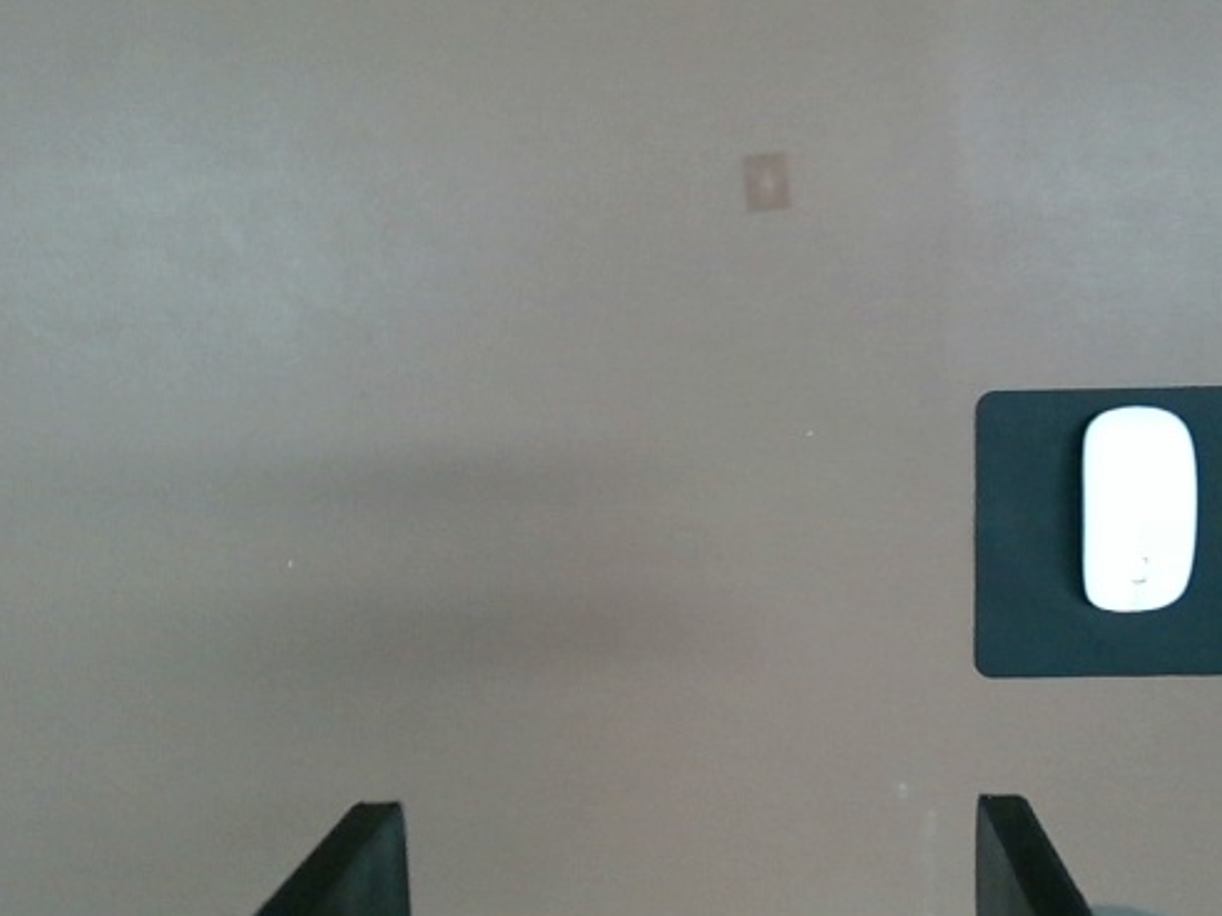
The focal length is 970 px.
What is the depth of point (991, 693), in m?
0.548
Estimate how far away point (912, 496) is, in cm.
53.4
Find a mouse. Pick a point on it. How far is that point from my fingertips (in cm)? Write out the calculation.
Where the fingertips would meet: at (696, 816), depth ≈ 16.4 cm
Mouse: at (1138, 454), depth ≈ 51.2 cm
Forward = object depth − fingertip depth = 51.2 − 16.4 = 34.8 cm
Right of the fingertips ≈ 21.3 cm
Down from the fingertips ≈ -6.1 cm
Total distance = √(forward² + right² + down²) = √(34.8² + 21.3² + (-6.1)²) = 41.3 cm
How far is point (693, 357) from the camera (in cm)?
52.8
